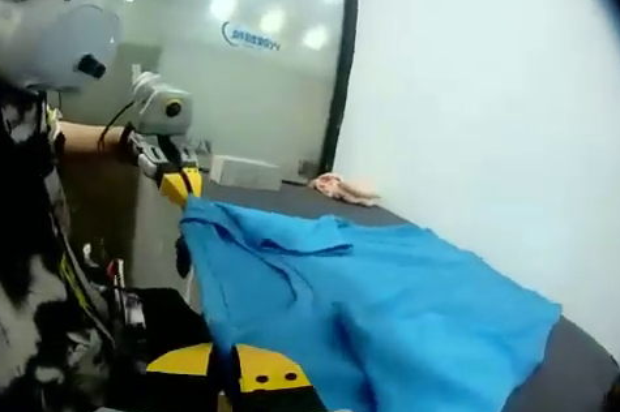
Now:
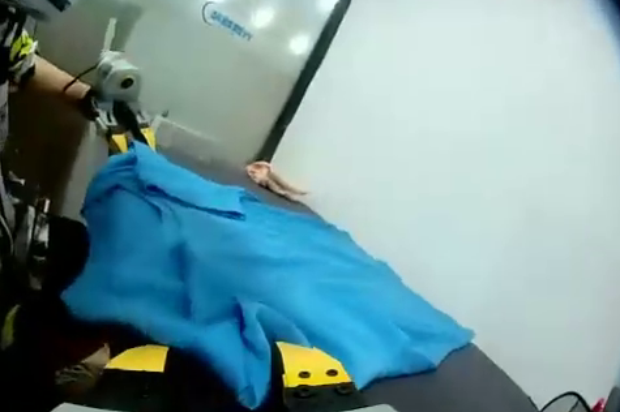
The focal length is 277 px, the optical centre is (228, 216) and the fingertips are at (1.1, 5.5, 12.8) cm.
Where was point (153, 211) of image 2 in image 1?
[278, 275]
